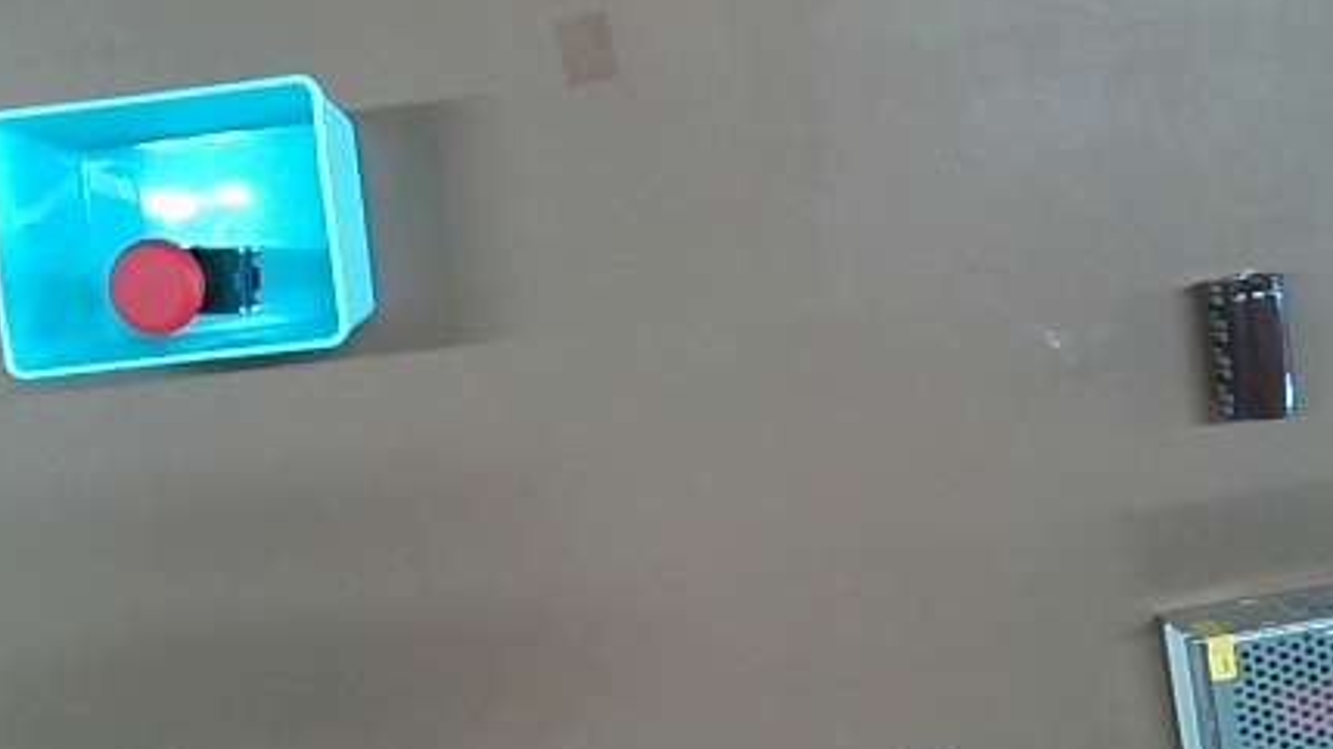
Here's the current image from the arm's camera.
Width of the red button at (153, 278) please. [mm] Looks like 37 millimeters.
